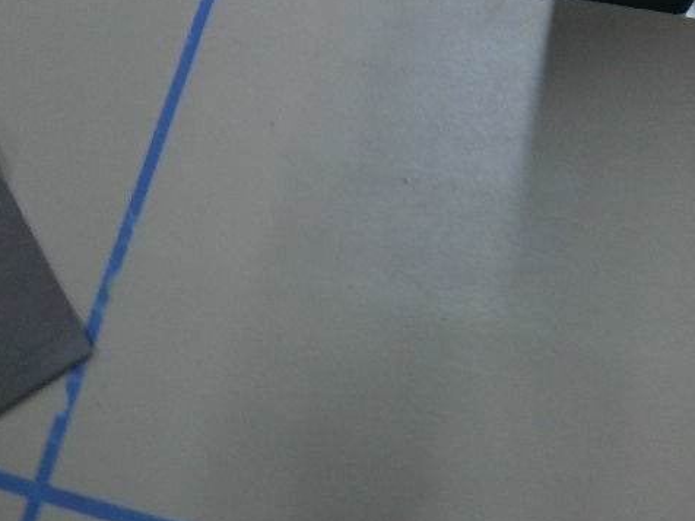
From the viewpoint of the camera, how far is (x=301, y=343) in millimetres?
423

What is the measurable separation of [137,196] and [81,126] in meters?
0.072

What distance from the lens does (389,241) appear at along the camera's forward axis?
43.8 centimetres

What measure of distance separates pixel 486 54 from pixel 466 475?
0.917 ft

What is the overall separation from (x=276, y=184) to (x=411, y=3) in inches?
6.59

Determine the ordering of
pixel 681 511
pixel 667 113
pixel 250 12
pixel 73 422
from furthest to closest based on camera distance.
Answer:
pixel 250 12, pixel 667 113, pixel 73 422, pixel 681 511

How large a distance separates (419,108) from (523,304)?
0.491 feet

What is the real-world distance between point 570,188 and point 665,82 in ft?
0.335

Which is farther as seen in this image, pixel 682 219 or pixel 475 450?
pixel 682 219

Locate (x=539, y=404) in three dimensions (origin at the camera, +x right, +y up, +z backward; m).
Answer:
(0.113, -0.085, -0.405)

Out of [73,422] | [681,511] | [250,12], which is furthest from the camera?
[250,12]

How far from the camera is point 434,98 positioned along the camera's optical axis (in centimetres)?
46.4

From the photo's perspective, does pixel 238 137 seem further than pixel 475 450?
Yes

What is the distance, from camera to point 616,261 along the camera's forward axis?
0.426 meters

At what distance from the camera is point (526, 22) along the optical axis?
47.7cm

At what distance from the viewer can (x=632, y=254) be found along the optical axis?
16.80 inches

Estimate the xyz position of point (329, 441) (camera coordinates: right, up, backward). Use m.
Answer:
(-0.011, -0.108, -0.405)

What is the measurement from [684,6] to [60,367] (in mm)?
560

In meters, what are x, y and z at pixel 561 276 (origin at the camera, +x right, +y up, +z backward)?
(0.133, -0.010, -0.426)

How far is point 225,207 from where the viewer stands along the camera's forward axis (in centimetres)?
45.1

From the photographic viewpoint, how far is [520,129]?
0.455 metres

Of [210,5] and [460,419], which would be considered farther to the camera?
[210,5]

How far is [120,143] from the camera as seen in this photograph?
469 millimetres
